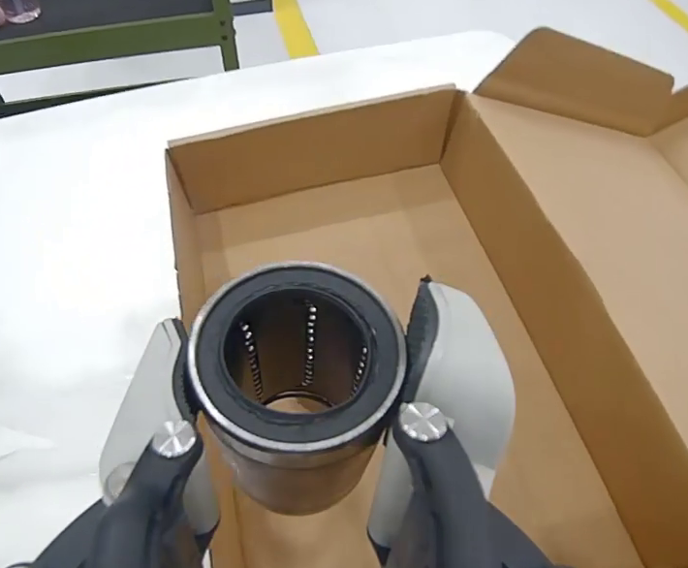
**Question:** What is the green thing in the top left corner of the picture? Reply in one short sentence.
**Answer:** It is part of a green metal frame, like a cart or shelf.

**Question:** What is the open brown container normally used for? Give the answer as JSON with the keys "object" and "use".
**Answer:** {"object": "cardboard box", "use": "packing, storing or shipping items"}

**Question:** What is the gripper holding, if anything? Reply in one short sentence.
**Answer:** It is holding a metal cylinder with a black ring inside its rim and rows of small balls in its bore.

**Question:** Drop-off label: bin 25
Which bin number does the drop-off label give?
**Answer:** Bin 25

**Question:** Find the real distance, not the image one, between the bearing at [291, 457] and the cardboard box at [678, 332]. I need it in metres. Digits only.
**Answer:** 0.237

